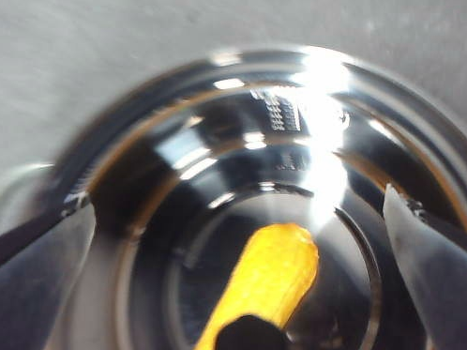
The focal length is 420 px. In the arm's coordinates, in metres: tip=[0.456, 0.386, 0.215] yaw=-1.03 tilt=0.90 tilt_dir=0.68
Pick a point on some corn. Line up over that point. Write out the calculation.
Corn: at (273, 271)
Spot straight below the gripper: (273, 271)
Error right in the image ≈ 0.000 m
Error up in the image ≈ 0.000 m
Image right, in the arm's axes = (cos(yaw), sin(yaw)) = (cos(-1.03), sin(-1.03)) = (0.515, -0.857)
Image up, in the arm's axes = (-sin(yaw), cos(yaw)) = (0.857, 0.515)
Move = error right × image right + error up × image up = 0.000 × (0.515, -0.857) + 0.000 × (0.857, 0.515) = (0.000, 0.000) m
Target = tip + move = (0.456, 0.386) + (0.000, 0.000) = (0.456, 0.386) m
Length of the move = √(0.000² + 0.000²) = 0.000 m
Lined up to begin with (within 0.02 m)? 0.000 < 0.02, so yes
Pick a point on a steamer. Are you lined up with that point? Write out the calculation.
Steamer: at (309, 69)
Spot straight below the gripper: (273, 271)
Error right in the image ≈ 0.027 m
Error up in the image ≈ 0.091 m
Image right, in the arm's axes = (cos(yaw), sin(yaw)) = (cos(-1.03), sin(-1.03)) = (0.515, -0.857)
Image up, in the arm's axes = (-sin(yaw), cos(yaw)) = (0.857, 0.515)
Move = error right × image right + error up × image up = 0.027 × (0.515, -0.857) + 0.091 × (0.857, 0.515) = (0.092, 0.024) m
Target = tip + move = (0.456, 0.386) + (0.092, 0.024) = (0.548, 0.410) m
Length of the move = √(0.092² + 0.024²) = 0.095 m
Lined up (within 0.02 m)? 0.095 ≥ 0.02, so no
